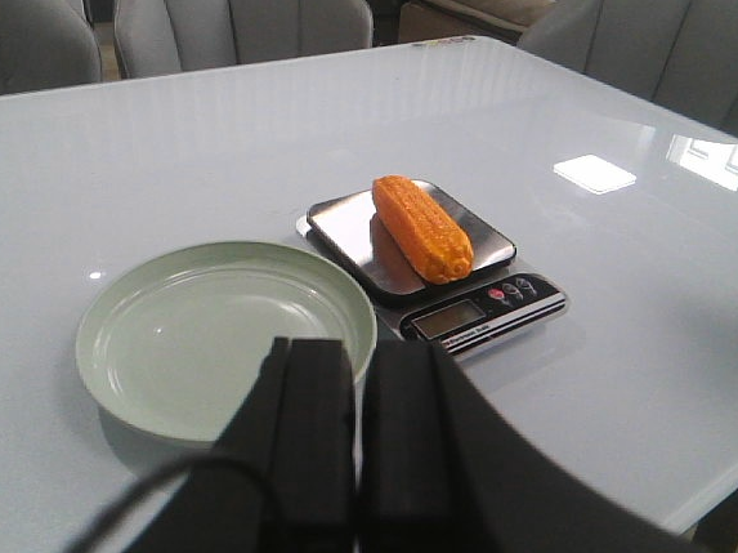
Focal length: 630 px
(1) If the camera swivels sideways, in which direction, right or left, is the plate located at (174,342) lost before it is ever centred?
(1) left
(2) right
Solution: 2
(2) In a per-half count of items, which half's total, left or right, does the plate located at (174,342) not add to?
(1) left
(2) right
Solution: 2
